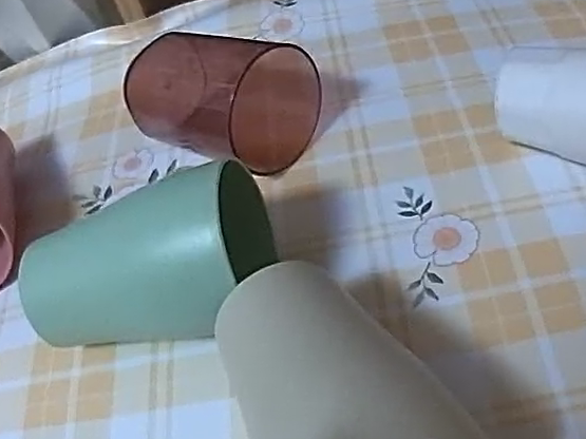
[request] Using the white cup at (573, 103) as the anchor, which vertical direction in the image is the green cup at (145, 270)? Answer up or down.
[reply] down
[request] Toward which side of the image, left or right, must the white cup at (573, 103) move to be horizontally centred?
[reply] left
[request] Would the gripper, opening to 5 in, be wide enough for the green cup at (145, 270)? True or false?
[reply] true
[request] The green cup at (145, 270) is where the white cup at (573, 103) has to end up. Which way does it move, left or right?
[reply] left
